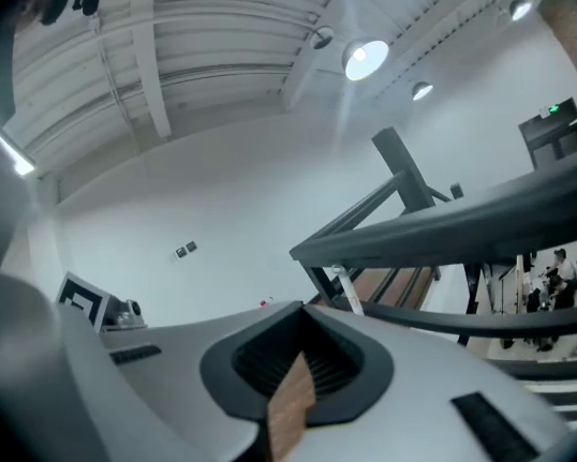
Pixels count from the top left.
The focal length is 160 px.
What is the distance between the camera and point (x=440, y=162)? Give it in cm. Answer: I'd estimate 311.8 cm.
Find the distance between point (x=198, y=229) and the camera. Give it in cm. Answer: Estimated at 166.5 cm.
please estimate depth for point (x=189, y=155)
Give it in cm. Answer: Roughly 166.9 cm.
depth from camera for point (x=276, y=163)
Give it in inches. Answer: Depth: 81.4 in.
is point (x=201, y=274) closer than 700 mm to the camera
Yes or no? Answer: no
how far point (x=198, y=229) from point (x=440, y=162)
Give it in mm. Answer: It's about 5650 mm.
